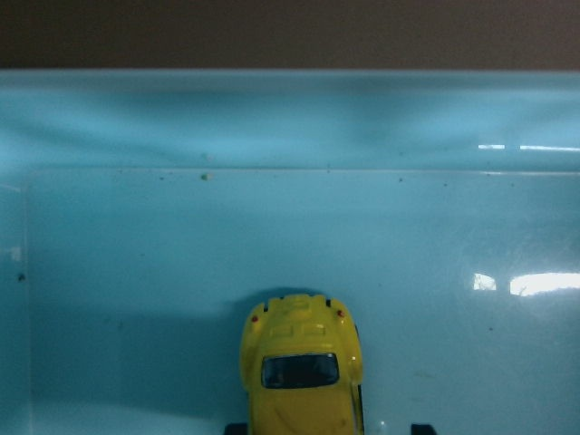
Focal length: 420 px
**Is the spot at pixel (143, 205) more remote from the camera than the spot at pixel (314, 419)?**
yes

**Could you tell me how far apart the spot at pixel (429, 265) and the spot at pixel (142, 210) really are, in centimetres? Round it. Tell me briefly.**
About 12 centimetres.

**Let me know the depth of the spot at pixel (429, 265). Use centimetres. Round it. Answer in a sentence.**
The camera is 18 centimetres from the spot at pixel (429, 265).

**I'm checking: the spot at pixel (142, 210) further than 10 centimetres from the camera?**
yes

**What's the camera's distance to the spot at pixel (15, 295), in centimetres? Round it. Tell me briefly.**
Around 18 centimetres.

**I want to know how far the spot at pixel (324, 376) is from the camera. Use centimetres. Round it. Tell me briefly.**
Roughly 15 centimetres from the viewpoint.

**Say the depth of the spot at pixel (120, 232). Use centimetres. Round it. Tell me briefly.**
18 centimetres.

